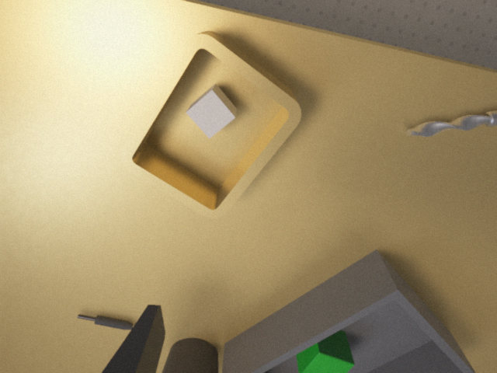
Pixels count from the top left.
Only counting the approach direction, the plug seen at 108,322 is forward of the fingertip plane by 161 mm.
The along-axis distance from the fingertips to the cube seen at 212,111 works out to 146 mm.
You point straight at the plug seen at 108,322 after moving 171 mm to the left and 191 mm down.
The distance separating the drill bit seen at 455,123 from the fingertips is 204 mm.
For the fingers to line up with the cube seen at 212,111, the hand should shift 54 mm to the left.
